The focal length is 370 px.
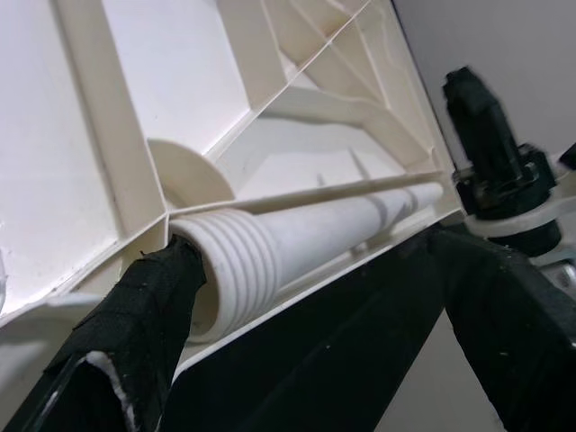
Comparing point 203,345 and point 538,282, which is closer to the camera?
point 538,282

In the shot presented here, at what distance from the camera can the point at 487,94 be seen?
208 mm

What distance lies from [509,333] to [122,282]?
0.076m

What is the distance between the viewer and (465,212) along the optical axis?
0.270m

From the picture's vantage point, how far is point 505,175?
0.223m

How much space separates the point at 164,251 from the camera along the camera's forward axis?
88 mm

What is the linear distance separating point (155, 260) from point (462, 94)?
0.197 metres

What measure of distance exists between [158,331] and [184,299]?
0.015 meters

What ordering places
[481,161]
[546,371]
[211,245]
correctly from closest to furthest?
[546,371] → [211,245] → [481,161]

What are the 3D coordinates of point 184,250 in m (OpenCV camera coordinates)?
(-0.027, 0.009, 0.092)

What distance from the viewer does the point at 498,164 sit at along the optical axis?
222mm

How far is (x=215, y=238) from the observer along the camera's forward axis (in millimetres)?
103

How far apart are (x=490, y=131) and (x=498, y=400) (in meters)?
0.182

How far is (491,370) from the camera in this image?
73mm

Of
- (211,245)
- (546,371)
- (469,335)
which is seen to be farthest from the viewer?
(211,245)

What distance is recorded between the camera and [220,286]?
0.327 feet

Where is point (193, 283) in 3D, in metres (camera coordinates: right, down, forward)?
(-0.025, 0.018, 0.095)

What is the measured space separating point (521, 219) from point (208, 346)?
8.82 inches

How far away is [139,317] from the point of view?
64mm

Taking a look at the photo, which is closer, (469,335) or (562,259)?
(469,335)

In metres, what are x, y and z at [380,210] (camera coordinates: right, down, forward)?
(0.054, -0.003, 0.222)

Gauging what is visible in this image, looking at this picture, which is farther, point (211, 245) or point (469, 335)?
point (211, 245)

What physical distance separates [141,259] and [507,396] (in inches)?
3.13
